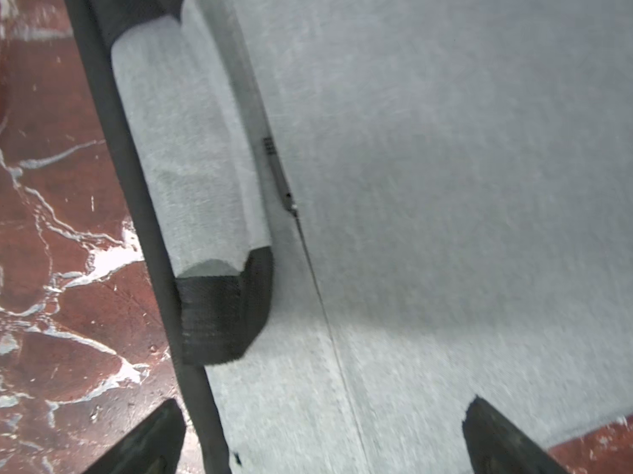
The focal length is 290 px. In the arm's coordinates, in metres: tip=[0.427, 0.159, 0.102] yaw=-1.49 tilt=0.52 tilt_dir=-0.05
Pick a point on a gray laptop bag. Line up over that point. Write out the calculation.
Gray laptop bag: pixel (496, 176)
Where the gripper would land: (318, 363)
Gap right in the picture ≈ 0.094 m
Gap up in the picture ≈ 0.091 m
Picture right, in the arm's axes = (cos(yaw), sin(yaw)) = (cos(-1.49), sin(-1.49)) = (0.081, -0.997)
Picture up, in the arm's axes = (-sin(yaw), cos(yaw)) = (0.997, 0.081)
Move = gap right × picture right + gap up × picture up = 0.094 × (0.081, -0.997) + 0.091 × (0.997, 0.081) = (0.098, -0.086) m
Target = tip + move = (0.427, 0.159) + (0.098, -0.086) = (0.525, 0.073) m
Distance to move = √(0.098² + (-0.086)²) = 0.130 m
Already lined up (within 0.02 m)? 0.130 ≥ 0.02, so no
